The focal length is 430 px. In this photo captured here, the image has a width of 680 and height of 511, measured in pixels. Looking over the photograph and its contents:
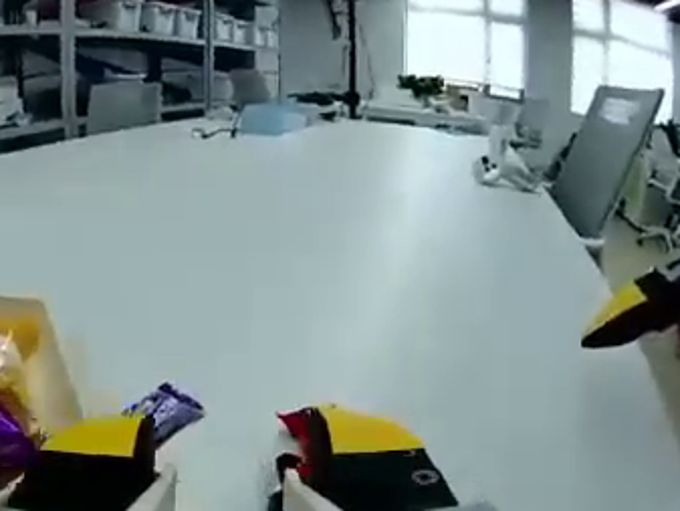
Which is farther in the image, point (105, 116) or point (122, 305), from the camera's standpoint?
point (105, 116)

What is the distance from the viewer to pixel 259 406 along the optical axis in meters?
0.200

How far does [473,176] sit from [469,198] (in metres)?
0.186

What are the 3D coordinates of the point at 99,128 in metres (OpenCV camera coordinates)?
(-1.333, -0.725, 2.052)

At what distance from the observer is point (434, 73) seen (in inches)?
198.87

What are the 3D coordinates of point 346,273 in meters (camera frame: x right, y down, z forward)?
(0.005, 0.015, 0.352)

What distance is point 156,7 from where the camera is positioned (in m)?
2.356

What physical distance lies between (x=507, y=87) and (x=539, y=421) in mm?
5570

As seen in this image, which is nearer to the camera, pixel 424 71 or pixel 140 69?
pixel 140 69

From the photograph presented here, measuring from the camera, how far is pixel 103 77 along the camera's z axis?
8.644 ft

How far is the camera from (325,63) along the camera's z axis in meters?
4.915

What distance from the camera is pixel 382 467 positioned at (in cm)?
7.8

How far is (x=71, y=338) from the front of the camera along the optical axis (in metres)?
0.219

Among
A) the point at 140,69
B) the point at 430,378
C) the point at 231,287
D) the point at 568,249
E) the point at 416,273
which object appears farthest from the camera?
the point at 140,69

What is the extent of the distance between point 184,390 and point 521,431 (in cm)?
17.8

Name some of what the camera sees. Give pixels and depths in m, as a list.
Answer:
- purple candy (166, 409): 0.174 m

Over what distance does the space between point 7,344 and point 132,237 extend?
0.747ft

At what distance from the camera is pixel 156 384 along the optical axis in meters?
0.200
